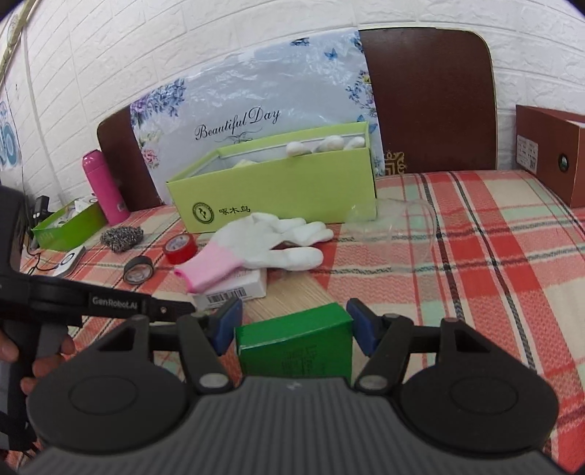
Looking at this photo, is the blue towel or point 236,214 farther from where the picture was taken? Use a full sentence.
I can't tell, because I don't see any blue towel.
Point to an open lime-green box.
281,193
Depth of the green tray @ 69,226 from the viewer (m)? Tell me briefly.
Maybe 0.485 metres.
Where in the image do you see a pink bottle, and how far from the camera (in m)?
104,186, 0.536 metres
